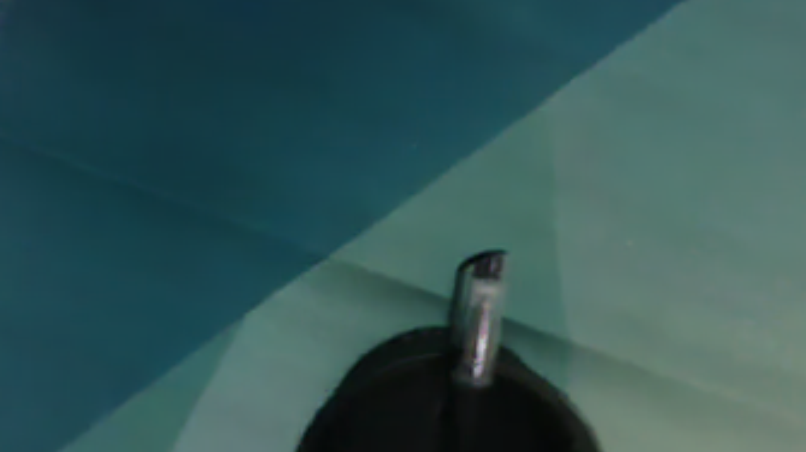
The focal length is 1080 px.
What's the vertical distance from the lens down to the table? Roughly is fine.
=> The camera is at 390 mm.
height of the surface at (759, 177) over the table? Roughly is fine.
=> It's 0 mm up.
